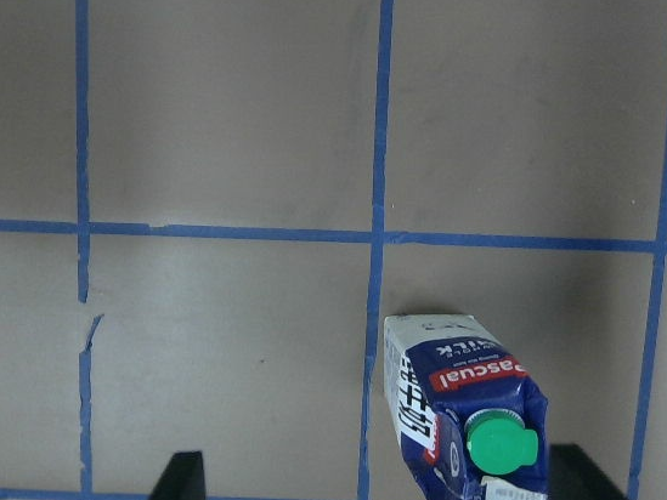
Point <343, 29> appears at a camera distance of 45.5 centimeters.
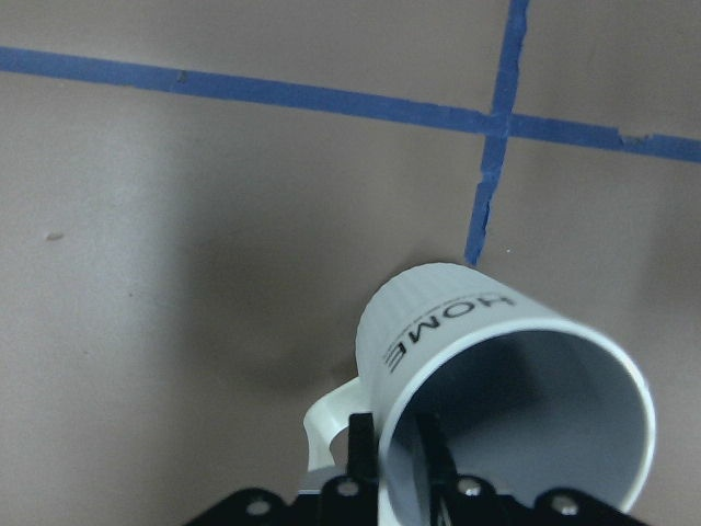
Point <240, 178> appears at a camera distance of 22.5 centimeters.
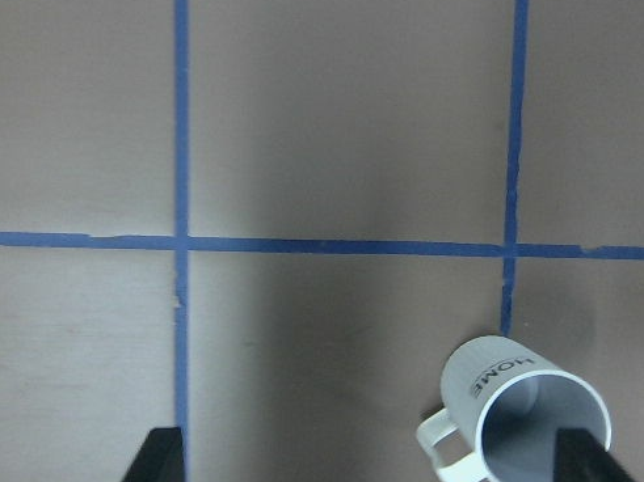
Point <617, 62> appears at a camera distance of 46.4 centimeters.
